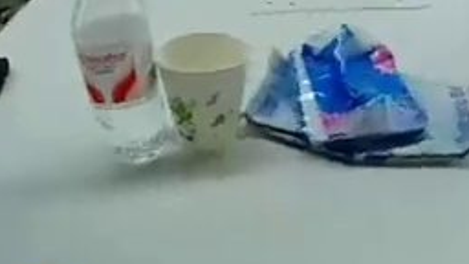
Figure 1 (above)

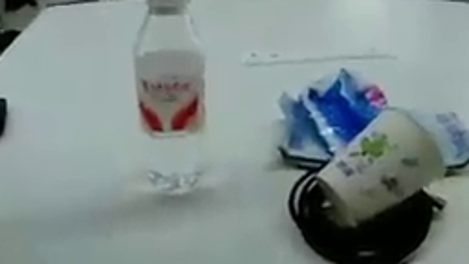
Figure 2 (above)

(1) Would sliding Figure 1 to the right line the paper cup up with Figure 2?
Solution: Yes.
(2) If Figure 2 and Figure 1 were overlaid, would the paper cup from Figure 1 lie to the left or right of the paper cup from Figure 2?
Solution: Left.
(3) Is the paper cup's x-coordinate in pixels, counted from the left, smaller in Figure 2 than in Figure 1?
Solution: No.
